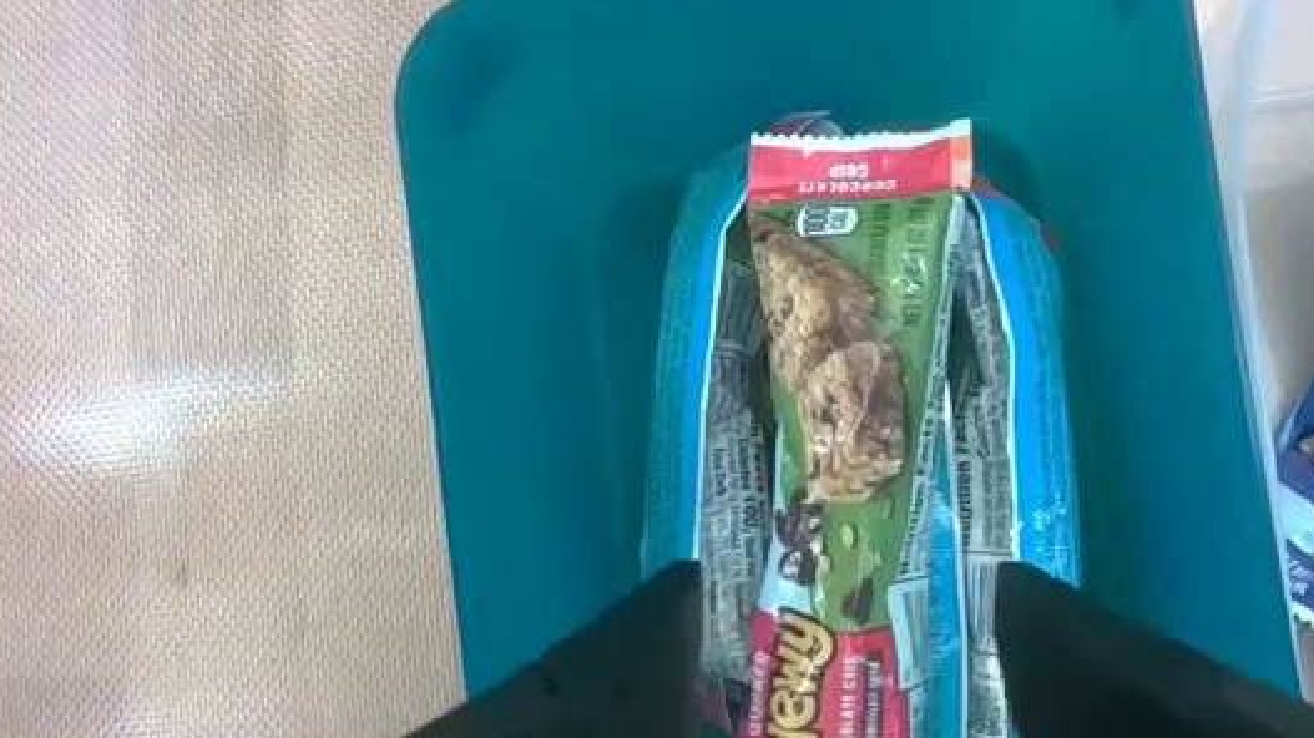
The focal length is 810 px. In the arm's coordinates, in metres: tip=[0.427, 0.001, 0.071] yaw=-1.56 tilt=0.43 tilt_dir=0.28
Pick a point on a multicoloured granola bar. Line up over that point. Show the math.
Multicoloured granola bar: at (834, 474)
Spot straight below the gripper: (855, 566)
Offset right in the picture: about -0.004 m
Offset up in the picture: about 0.016 m
Picture right, in the arm's axes = (cos(yaw), sin(yaw)) = (cos(-1.56), sin(-1.56)) = (0.011, -1.000)
Picture up, in the arm's axes = (-sin(yaw), cos(yaw)) = (1.000, 0.011)
Move = offset right * picture right + offset up * picture up = -0.004 * (0.011, -1.000) + 0.016 * (1.000, 0.011) = (0.016, 0.004) m
New position = tip + move = (0.427, 0.001) + (0.016, 0.004) = (0.443, 0.005) m
Distance to move = sqrt(0.016^2 + 0.004^2) = 0.016 m
Lined up before moving (within 0.02 m)? 0.016 < 0.02, so yes
